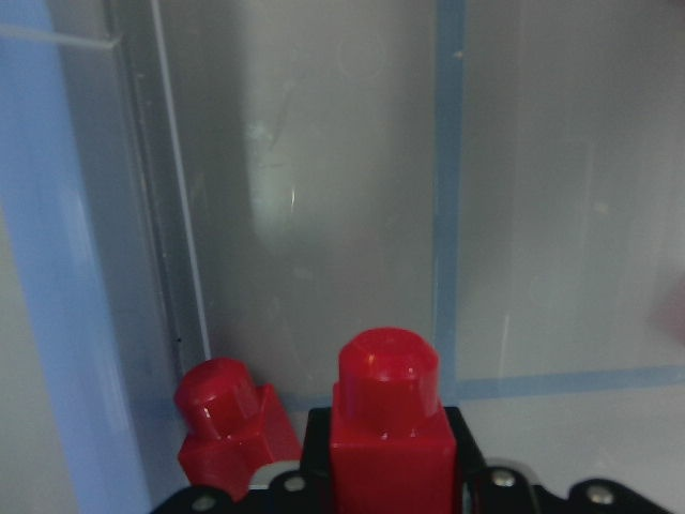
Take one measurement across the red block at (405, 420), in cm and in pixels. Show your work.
Actual size ≈ 2.9 cm
Edge pixels: (332, 426), (447, 418)
Size in pixels = √((447 − 332)² + (426 − 418)²) = 115 px
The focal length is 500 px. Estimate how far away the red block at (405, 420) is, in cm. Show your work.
Depth = focal length × actual size / size in pixels = 500 × 2.9 / 115 = 12.6 cm
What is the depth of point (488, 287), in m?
0.196
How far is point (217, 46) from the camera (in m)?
0.165
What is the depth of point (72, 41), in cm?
14.5
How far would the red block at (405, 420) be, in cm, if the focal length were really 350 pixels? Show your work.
Depth = focal length × actual size / size in pixels = 350 × 2.9 / 115 = 8.8 cm
